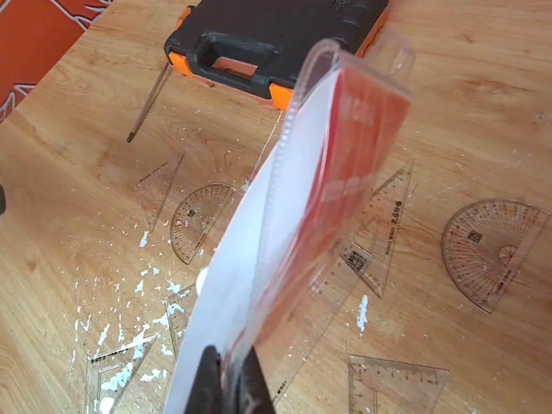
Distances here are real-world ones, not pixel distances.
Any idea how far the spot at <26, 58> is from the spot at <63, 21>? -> 11.3cm
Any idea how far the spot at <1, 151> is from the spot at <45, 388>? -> 43.2cm
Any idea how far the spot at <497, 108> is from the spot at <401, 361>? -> 25.3cm
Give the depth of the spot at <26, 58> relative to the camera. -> 62.3cm
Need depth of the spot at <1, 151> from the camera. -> 54.8cm
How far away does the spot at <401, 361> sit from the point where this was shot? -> 29.5cm
